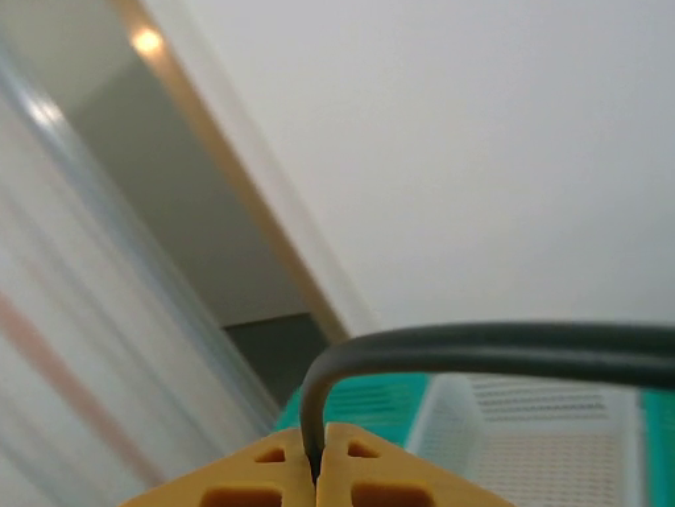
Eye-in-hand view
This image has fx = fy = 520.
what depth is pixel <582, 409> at 27.1 inches
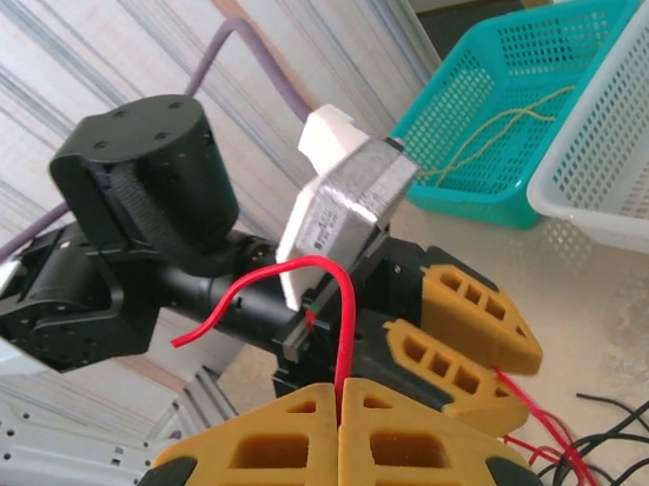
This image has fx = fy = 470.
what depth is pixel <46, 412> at 28.2 inches
